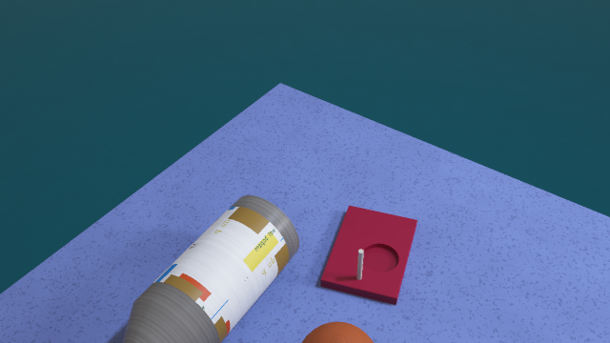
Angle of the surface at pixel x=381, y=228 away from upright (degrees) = 90
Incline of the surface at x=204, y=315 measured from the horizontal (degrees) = 49
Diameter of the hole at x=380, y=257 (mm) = 31
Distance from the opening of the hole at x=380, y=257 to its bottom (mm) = 5
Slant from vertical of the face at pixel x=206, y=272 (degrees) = 77
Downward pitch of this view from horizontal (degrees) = 42
